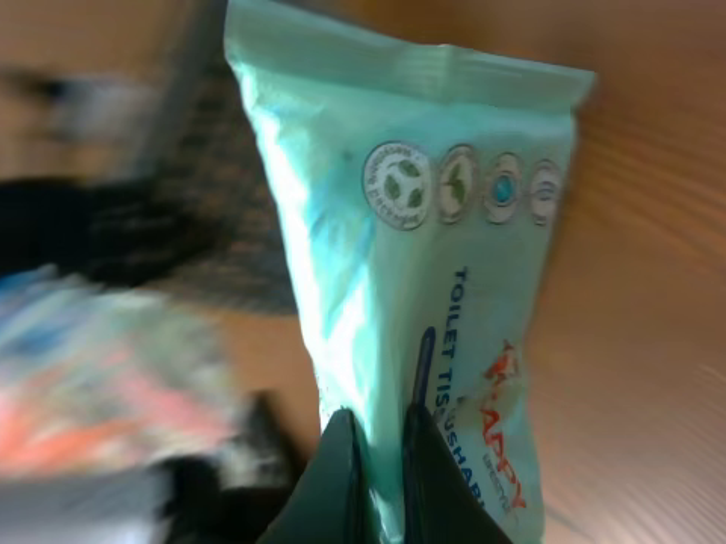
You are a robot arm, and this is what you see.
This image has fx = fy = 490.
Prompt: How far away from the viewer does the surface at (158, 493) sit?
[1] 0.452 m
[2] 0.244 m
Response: [1]

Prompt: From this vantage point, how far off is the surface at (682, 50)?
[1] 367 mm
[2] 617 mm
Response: [1]

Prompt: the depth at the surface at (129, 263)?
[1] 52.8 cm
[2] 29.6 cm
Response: [2]

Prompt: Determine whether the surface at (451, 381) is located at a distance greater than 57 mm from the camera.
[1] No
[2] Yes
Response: [2]

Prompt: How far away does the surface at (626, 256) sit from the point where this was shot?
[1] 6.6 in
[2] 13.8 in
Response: [2]

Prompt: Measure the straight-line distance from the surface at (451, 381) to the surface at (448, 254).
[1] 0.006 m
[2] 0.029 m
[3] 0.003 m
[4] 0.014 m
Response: [2]

